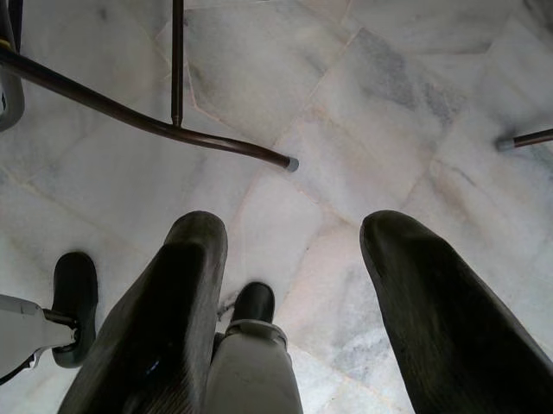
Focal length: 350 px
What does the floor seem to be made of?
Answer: Marble or similar stone
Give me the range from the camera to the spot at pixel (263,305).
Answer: about 0.605 m
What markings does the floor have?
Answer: It has grey and pinkish veins and blotches on a pale background.
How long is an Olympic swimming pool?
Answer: 50 metres
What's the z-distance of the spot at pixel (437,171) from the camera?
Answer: about 0.685 m
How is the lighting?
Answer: Rather dim
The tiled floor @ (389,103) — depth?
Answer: about 0.699 m
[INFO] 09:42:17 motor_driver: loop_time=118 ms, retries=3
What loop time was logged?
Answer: 118 ms
